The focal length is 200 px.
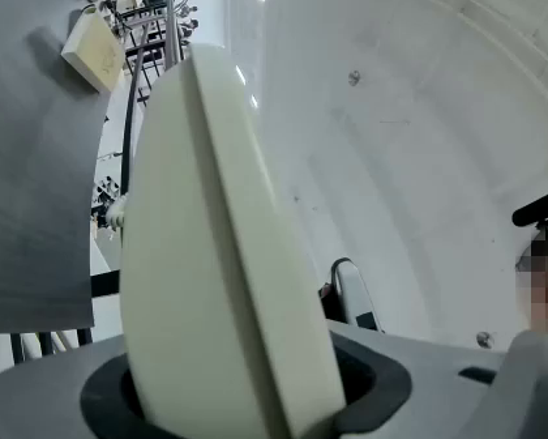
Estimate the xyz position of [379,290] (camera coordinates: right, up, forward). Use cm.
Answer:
(192.7, -126.1, 332.5)

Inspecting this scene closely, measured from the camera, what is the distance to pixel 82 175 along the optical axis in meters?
0.33

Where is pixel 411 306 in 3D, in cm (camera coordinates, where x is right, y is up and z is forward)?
(222.4, -134.0, 273.4)

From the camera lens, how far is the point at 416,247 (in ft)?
8.54

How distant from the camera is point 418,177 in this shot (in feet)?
7.77

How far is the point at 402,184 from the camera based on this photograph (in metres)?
2.63

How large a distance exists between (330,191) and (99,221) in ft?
17.88

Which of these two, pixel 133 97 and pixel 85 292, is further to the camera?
pixel 133 97

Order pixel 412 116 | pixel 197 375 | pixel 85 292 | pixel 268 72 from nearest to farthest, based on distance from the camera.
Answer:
pixel 197 375 < pixel 85 292 < pixel 412 116 < pixel 268 72

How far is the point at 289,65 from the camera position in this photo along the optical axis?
2653 mm

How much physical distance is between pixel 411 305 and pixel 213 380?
3.72 m

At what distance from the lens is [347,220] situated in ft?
12.71

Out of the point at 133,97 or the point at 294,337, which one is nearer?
the point at 294,337

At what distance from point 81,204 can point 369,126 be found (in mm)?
3423

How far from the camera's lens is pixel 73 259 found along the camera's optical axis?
10.22 inches

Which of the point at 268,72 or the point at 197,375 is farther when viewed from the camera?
the point at 268,72

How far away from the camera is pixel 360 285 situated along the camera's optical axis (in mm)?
198

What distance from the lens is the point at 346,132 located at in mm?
3281

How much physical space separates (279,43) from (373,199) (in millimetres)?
2769

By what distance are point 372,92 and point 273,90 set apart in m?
1.58

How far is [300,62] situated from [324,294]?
3470mm

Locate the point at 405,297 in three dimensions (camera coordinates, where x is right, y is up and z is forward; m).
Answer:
(2.147, -1.219, 2.841)

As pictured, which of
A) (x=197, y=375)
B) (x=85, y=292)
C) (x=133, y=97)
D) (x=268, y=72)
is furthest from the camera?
(x=268, y=72)
